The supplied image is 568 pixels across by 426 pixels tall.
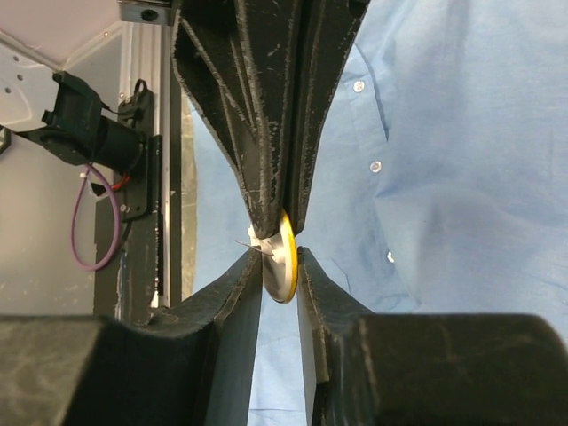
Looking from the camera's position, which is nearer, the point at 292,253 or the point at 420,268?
the point at 292,253

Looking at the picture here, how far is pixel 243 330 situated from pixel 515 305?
0.194 meters

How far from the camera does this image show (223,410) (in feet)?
0.252

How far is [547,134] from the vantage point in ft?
0.874

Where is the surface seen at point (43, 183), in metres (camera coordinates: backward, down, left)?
(-0.613, -0.049, 0.437)

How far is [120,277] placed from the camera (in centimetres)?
45.9

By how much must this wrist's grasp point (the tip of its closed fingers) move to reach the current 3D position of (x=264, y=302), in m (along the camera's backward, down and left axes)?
(-0.189, 0.070, 0.019)

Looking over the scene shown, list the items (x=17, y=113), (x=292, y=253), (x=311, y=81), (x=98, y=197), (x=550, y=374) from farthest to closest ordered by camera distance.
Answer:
(x=98, y=197), (x=17, y=113), (x=292, y=253), (x=311, y=81), (x=550, y=374)

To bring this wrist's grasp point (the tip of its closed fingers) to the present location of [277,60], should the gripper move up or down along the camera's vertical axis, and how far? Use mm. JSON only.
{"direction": "up", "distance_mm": 61}

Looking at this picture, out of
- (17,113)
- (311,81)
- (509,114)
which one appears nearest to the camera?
(311,81)

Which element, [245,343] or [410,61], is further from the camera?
[410,61]

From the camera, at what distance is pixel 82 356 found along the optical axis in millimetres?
32

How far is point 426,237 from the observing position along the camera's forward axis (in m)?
0.227

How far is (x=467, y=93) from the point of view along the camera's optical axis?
297 millimetres

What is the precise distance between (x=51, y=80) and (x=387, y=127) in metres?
0.356

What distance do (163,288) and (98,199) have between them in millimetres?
197

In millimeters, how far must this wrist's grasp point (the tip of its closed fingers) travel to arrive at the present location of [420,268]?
120

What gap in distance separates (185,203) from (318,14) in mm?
376

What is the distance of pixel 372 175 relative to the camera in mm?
326

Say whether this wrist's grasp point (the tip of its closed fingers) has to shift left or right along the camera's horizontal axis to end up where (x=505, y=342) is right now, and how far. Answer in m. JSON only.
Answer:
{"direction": "right", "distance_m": 0.025}

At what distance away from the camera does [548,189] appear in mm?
256

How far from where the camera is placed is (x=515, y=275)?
0.725 feet

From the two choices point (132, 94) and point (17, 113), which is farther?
point (132, 94)

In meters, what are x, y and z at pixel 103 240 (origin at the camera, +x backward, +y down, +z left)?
(-0.492, 0.043, 0.265)

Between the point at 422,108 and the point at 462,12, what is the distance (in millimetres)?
107

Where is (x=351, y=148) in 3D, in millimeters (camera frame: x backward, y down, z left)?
(-345, -62, -61)

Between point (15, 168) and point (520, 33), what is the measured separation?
836mm
